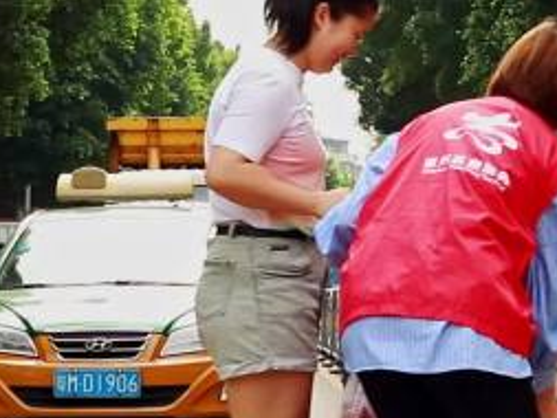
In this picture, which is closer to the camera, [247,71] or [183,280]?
[247,71]

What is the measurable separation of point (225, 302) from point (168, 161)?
21.3m

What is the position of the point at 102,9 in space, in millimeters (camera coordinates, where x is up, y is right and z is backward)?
(3886, -3436, -44096)

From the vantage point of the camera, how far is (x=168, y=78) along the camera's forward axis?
236 ft

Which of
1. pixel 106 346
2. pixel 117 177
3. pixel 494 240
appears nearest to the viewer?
pixel 494 240

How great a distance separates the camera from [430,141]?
508 centimetres

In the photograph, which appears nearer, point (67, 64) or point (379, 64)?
point (67, 64)

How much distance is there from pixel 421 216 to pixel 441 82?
4219cm

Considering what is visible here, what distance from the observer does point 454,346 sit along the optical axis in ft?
16.2

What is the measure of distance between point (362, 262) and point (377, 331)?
161mm

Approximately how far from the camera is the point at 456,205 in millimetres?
4967

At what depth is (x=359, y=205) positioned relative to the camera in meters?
5.19

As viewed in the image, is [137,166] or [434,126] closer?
[434,126]

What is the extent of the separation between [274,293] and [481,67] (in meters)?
35.9

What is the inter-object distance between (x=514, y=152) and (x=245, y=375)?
1.06 m

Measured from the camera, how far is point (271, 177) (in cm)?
565

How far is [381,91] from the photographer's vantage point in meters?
57.7

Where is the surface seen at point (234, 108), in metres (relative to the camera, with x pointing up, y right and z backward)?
(0.25, -0.11, -5.68)

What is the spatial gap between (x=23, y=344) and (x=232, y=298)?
6.75 metres

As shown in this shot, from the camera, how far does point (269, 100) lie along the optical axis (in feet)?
18.6

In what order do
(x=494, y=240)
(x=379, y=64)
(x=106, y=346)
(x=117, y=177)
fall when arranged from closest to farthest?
(x=494, y=240) → (x=106, y=346) → (x=117, y=177) → (x=379, y=64)

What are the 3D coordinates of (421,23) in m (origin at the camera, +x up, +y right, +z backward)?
(3.81, 2.93, -46.14)

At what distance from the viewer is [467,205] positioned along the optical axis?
4.97 metres
